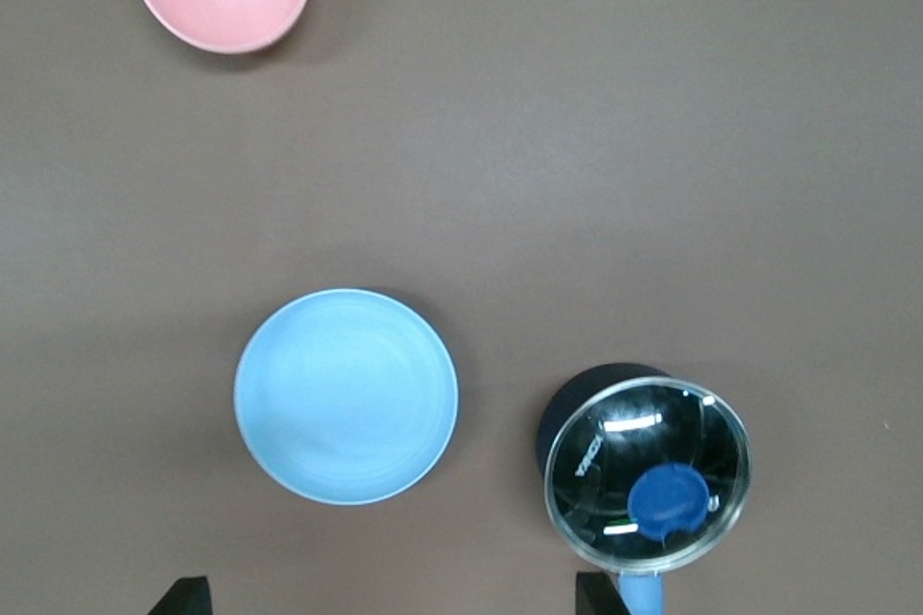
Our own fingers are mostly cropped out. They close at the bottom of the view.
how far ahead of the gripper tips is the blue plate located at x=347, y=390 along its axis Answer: 41.1 cm
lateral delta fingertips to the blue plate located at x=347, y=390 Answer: Left: 6.7 cm
